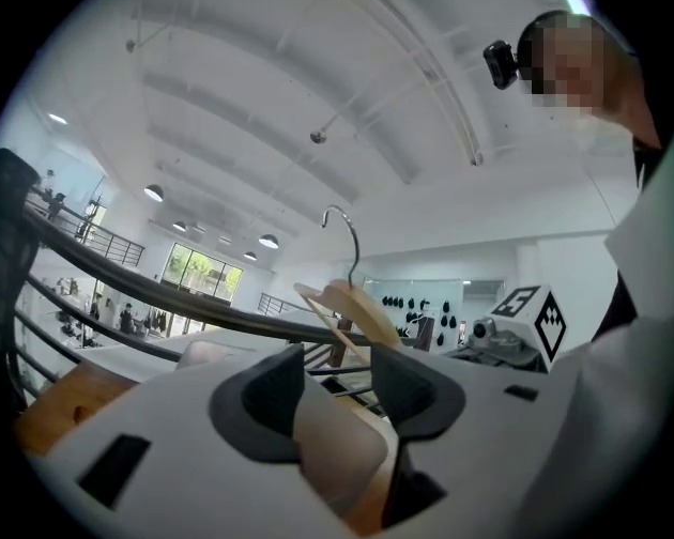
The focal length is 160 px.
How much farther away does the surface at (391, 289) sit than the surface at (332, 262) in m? 0.65
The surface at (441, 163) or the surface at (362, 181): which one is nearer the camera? surface at (441, 163)
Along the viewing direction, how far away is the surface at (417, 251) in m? 2.14
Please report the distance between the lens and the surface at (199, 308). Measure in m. 0.44
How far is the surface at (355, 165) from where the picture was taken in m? 2.70
